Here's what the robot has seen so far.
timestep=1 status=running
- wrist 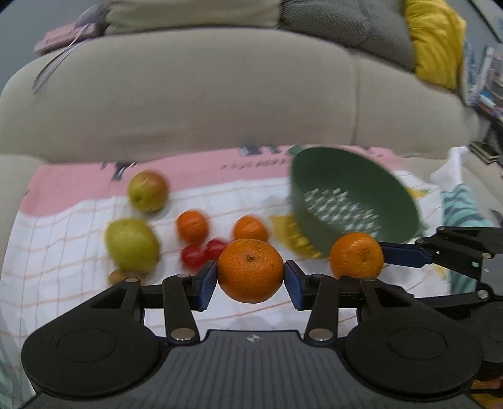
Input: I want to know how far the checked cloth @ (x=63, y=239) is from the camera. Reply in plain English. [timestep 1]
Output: 10.6 inches.
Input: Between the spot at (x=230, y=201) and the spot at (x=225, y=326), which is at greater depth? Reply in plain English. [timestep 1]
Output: Probably the spot at (x=230, y=201).
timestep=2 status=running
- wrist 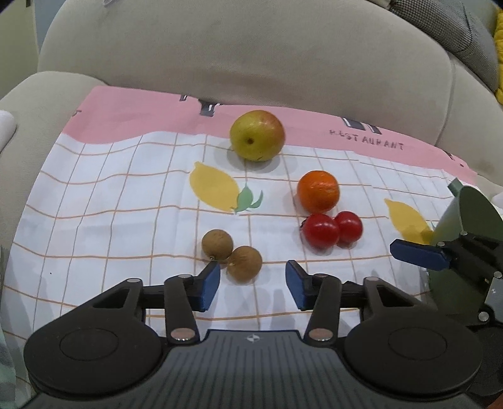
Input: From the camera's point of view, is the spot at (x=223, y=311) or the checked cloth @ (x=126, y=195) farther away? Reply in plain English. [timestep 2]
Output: I think the checked cloth @ (x=126, y=195).
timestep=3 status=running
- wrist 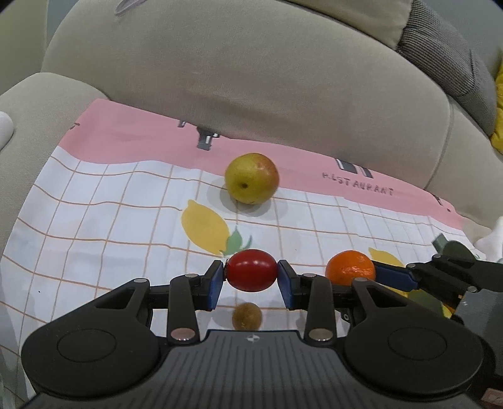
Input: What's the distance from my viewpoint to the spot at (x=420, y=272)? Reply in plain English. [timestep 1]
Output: I'd estimate 11.4 inches.
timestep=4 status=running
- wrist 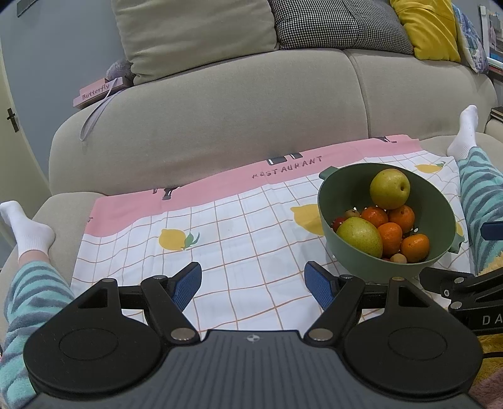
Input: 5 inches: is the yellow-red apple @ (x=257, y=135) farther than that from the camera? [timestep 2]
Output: yes
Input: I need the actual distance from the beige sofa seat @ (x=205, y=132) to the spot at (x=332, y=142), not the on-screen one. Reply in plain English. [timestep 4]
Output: I get 13.2 inches.
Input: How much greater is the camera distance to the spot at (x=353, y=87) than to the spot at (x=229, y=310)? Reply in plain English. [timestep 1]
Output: Looks like 10.9 inches.
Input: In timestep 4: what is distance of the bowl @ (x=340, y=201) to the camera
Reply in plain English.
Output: Estimated at 13.7 inches.
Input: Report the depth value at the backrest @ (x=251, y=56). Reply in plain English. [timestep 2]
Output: Looks like 13.5 inches.
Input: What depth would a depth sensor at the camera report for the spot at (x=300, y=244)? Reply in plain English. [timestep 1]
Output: Roughly 12.2 inches.
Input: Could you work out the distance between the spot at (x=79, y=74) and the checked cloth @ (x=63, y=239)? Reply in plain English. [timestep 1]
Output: 13.6 inches or so.
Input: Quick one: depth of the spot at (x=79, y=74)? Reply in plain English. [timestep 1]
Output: Looks like 12.9 inches.
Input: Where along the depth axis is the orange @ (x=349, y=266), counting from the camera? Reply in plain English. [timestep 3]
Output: Close to 6.5 inches.
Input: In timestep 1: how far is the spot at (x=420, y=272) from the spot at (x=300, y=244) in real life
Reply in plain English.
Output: Straight line: 8.1 inches.
